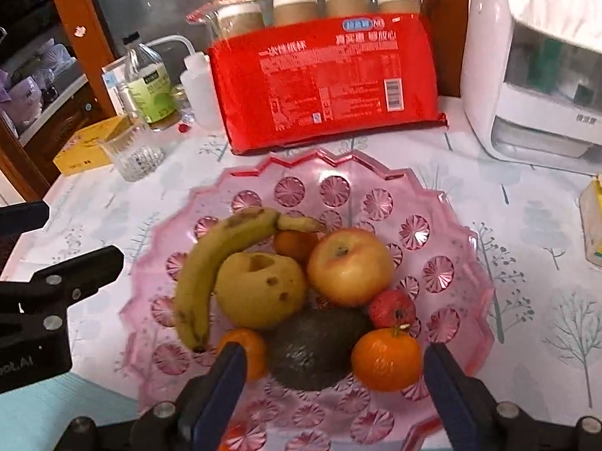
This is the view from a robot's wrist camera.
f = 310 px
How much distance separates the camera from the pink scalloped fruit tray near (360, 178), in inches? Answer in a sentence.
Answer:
The estimated depth of the pink scalloped fruit tray near (360, 178) from the camera is 10.9 inches.
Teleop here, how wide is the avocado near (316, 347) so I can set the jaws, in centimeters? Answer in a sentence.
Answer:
Side to side, the width of the avocado near (316, 347) is about 5.5 centimeters.
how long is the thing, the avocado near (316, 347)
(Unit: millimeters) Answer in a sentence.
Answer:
The real-world length of the avocado near (316, 347) comes to approximately 81 millimeters.
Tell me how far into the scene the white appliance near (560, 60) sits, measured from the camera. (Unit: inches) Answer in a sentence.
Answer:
Relative to the camera, the white appliance near (560, 60) sits at a depth of 8.7 inches.
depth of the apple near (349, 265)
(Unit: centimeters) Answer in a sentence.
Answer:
The distance between the lens and the apple near (349, 265) is 22.0 centimeters.
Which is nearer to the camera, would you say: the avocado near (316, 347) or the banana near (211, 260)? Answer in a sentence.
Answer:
Measured from the camera, the closer of the avocado near (316, 347) and the banana near (211, 260) is the avocado.
